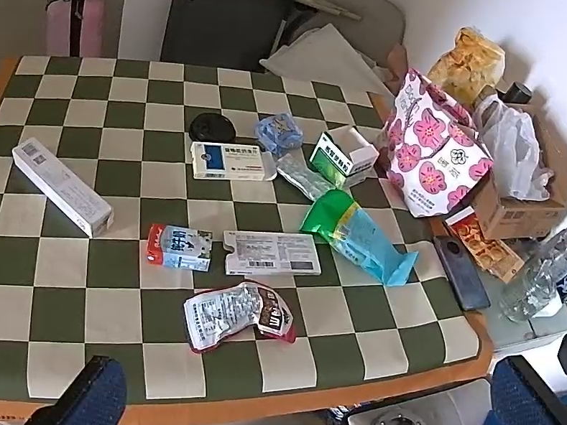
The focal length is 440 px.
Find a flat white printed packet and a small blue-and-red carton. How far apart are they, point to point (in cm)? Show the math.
Flat white printed packet: at (272, 253), depth: about 62.8 cm
Small blue-and-red carton: at (179, 248), depth: about 55.4 cm
Gap across the image: about 11.6 cm
Depth gap = 62.8 - 55.4 = 7.4 cm
Total distance = sqrt(gap across the image^2 + depth gap^2) = sqrt(11.6^2 + 7.4^2) = 13.8 cm
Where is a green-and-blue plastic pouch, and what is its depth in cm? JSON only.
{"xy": [360, 235], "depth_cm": 66.5}
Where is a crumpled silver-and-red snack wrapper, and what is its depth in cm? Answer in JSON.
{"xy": [237, 313], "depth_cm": 52.8}
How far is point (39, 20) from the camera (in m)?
1.829
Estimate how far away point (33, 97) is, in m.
0.653
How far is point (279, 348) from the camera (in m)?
0.548
